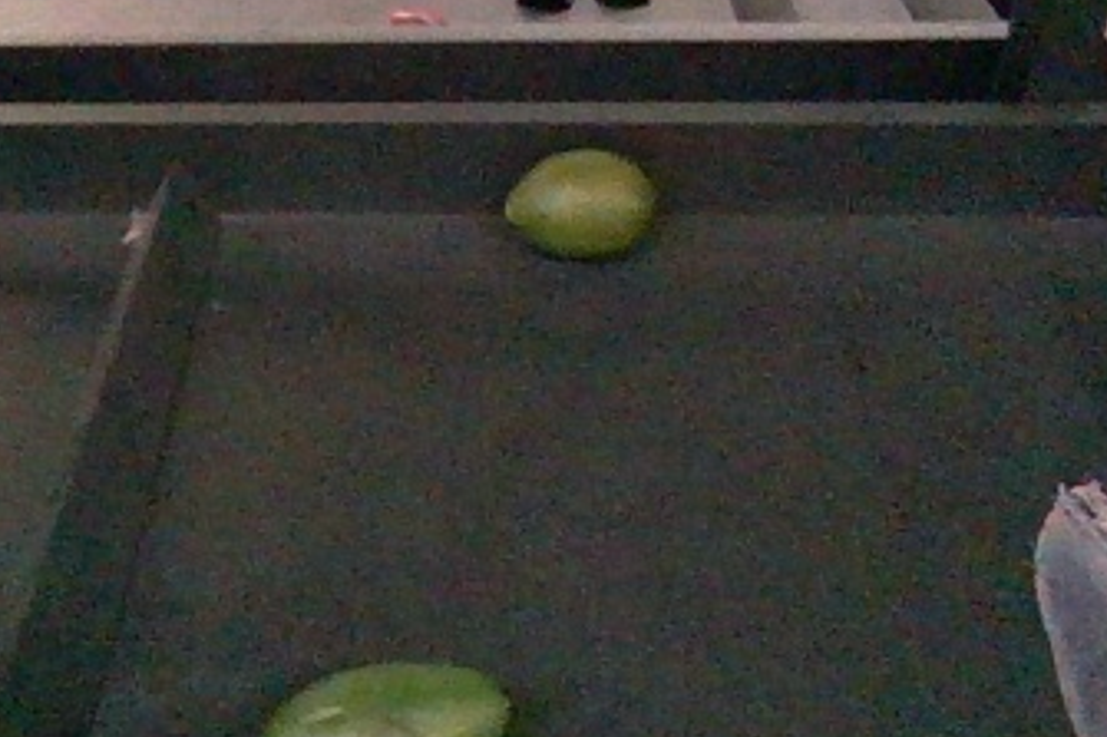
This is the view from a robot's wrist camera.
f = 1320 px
The lemon at pixel (583, 203) has a width of 9.1 cm.
In this image, the depth of the lemon at pixel (583, 203) is roughly 81.3 cm.
